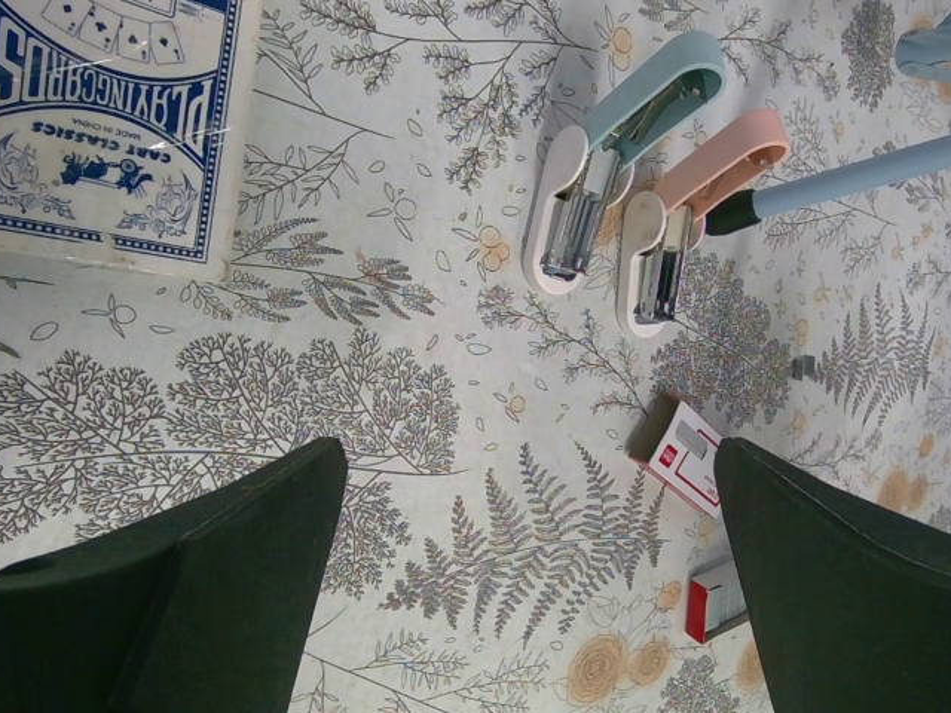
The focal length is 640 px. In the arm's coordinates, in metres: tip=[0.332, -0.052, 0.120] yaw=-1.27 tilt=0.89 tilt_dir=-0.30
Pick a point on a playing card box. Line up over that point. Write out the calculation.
Playing card box: at (95, 88)
Where the gripper would land: (369, 371)
Offset right in the image ≈ -0.076 m
Offset up in the image ≈ 0.085 m
Image right, in the arm's axes = (cos(yaw), sin(yaw)) = (cos(-1.27), sin(-1.27)) = (0.296, -0.955)
Image up, in the arm's axes = (-sin(yaw), cos(yaw)) = (0.955, 0.296)
Move = offset right × image right + offset up × image up = -0.076 × (0.296, -0.955) + 0.085 × (0.955, 0.296) = (0.059, 0.098) m
Goal = tip + move = (0.332, -0.052) + (0.059, 0.098) = (0.391, 0.046) m
Length of the move = √(0.059² + 0.098²) = 0.114 m
Lined up before the move (within 0.02 m)? 0.114 ≥ 0.02, so no
